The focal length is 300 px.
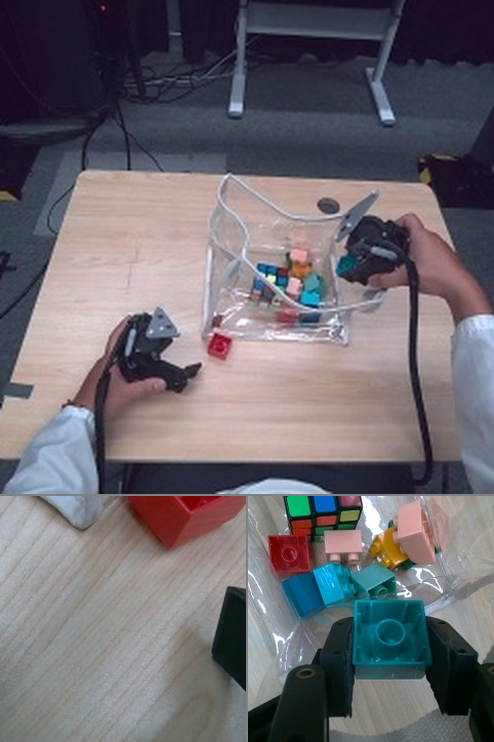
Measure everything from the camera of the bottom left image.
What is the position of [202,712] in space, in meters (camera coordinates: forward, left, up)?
(0.099, -0.024, -0.029)

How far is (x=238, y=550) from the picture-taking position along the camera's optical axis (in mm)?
125

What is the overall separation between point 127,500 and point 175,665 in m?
0.07

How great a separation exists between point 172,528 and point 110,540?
2.3 cm

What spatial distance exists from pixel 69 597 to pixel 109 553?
0.078 feet

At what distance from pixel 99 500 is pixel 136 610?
0.152 feet

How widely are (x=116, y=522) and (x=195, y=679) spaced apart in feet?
0.21

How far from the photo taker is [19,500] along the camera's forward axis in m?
0.11

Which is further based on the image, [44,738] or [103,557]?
[103,557]

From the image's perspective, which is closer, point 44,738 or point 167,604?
point 44,738

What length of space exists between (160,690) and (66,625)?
36 mm

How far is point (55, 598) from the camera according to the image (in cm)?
10.2

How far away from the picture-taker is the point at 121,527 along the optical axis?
0.12 meters

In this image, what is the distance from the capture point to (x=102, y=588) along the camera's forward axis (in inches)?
4.20

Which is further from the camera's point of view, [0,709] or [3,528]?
[3,528]

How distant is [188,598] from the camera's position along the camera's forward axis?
0.11 m

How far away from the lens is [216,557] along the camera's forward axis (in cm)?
12.2

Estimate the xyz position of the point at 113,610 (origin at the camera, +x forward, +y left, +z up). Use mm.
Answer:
(105, 4, 3)

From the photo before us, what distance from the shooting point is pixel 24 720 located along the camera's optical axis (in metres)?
0.09

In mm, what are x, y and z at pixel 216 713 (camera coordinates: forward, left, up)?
(100, -28, -29)

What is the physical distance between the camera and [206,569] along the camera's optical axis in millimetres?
119
